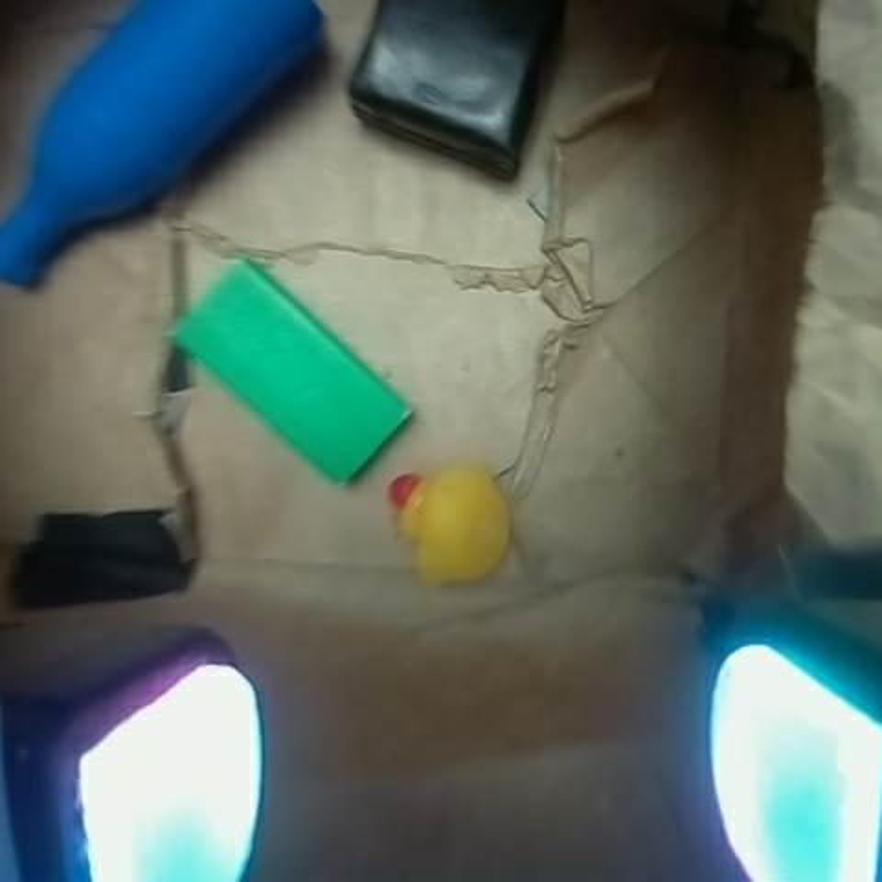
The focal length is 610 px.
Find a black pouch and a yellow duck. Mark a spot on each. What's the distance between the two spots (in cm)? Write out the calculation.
Black pouch: at (454, 72), depth ~ 14.4 cm
Yellow duck: at (454, 522), depth ~ 15.9 cm
Gap across the image ~ 11.1 cm
Depth gap = 15.9 - 14.4 = 1.5 cm
Straight-line distance = sqrt(gap across the image**2 + depth gap**2) = sqrt(11.1**2 + 1.5**2) = 11.2 cm
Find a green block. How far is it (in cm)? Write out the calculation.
Location: (291, 370)
Opposite edges: (206, 295), (379, 452)
Apparent span = sqrt((379 - 206)**2 + (452 - 295)**2) = 234 px
Real span ~ 6.2 cm
Distance = focal length * real span / apparent span = 610 * 6.2 / 234 = 16.2 cm
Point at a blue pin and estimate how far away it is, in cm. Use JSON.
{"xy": [146, 120], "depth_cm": 13.9}
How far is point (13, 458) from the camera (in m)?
0.178
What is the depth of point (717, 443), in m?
0.174
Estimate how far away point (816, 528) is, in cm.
7.7
